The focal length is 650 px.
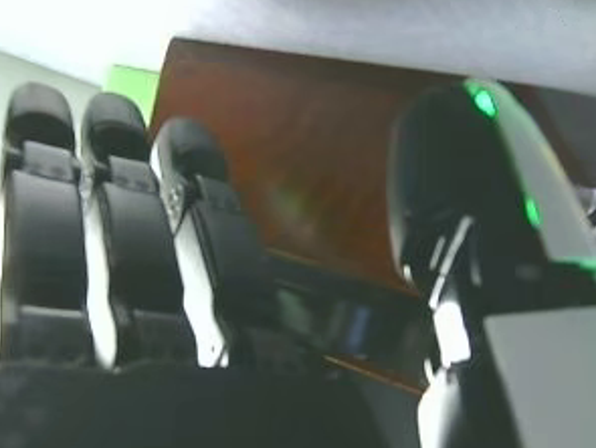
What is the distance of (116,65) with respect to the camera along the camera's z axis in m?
0.34

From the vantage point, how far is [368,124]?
0.20m

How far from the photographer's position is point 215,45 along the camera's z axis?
0.747 feet

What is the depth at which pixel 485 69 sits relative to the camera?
17.9cm

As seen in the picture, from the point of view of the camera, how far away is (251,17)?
187 millimetres

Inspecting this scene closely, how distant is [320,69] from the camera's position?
21.0cm
